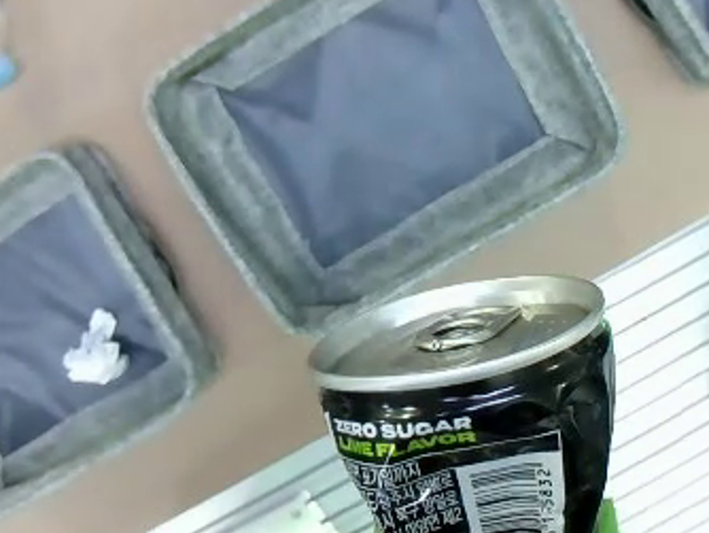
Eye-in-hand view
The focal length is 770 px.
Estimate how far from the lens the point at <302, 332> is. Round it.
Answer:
It's roughly 55 centimetres from the lens.
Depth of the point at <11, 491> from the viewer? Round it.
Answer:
Roughly 62 centimetres.
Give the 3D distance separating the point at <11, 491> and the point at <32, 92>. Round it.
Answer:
About 34 centimetres apart.
